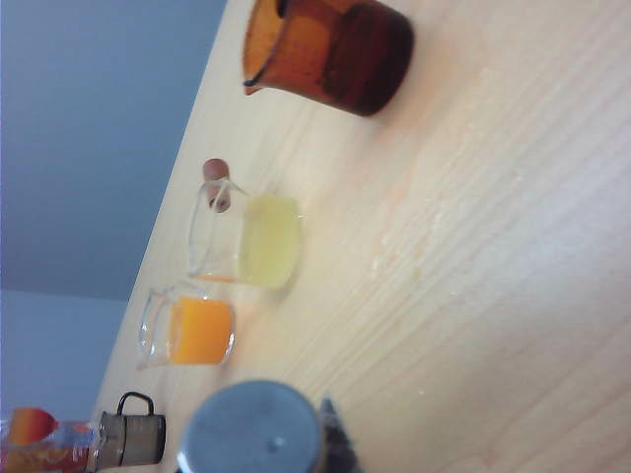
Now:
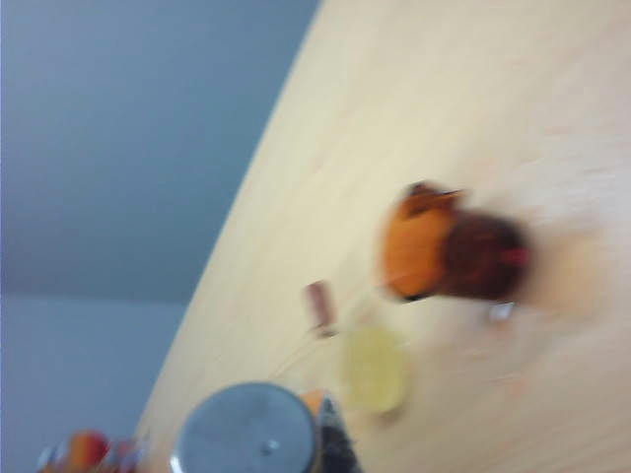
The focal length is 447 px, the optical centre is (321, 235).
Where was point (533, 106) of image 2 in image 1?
out of view
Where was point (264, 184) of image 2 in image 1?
[205, 116]
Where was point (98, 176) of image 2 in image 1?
[70, 160]
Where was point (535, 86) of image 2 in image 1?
out of view
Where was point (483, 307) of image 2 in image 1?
[371, 123]
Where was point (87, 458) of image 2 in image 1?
[31, 434]
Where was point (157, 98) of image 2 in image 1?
[131, 77]
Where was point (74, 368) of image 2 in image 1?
[42, 361]
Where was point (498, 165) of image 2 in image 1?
out of view
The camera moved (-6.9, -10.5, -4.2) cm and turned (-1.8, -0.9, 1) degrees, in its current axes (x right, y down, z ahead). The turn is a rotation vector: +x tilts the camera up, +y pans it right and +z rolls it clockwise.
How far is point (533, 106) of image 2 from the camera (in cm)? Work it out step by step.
Same point in image 1: out of view, so can't triangulate
Depth by eye ≈ 25.8 cm
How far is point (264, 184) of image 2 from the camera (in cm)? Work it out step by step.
Same point in image 1: (205, 116)
Lens distortion: small
Corrected for the turn = (205, 116) rotated by (1.8, 0.9, -1) degrees = (209, 103)
Disparity in y = 103 - 184 = -81 px
Pixels from centre = 103 - 235 = -132 px
Depth = (focal length * move down - pixels from centre * move ahead) / disparity = (447 * (-10.5) - (-132) * (-4.2)) / (-81) = (-4693.5 - 554.4) / (-81) = -5247.9 / (-81) = 64.8 cm
